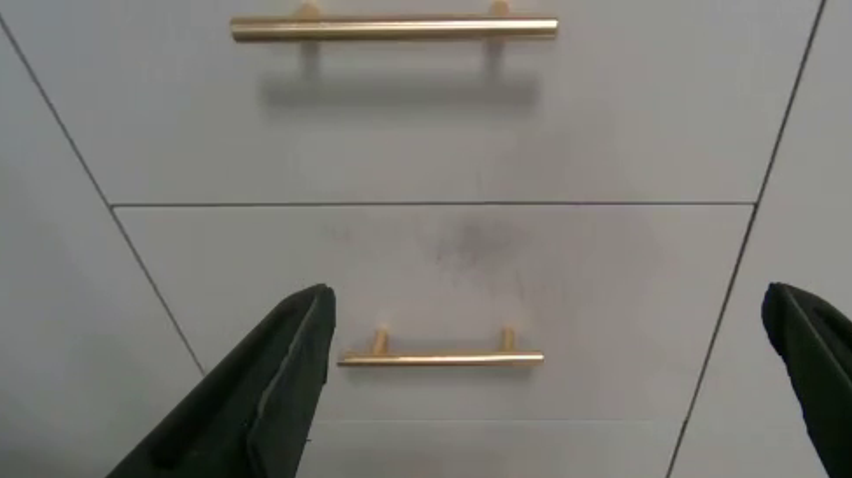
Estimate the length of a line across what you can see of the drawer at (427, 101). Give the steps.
Real span ≈ 39.6 cm
Edges: (51, 101), (786, 101)
Span in the image = 786 - 51 = 735 px
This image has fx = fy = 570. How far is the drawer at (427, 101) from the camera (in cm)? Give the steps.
Depth = focal length × real span / span in the image = 570 × 39.6 / 735 = 30.7 cm
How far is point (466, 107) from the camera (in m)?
0.305
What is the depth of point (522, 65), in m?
0.288
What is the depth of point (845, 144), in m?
0.321
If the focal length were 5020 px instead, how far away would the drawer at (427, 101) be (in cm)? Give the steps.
Depth = focal length × real span / span in the image = 5020 × 39.6 / 735 = 270.5 cm
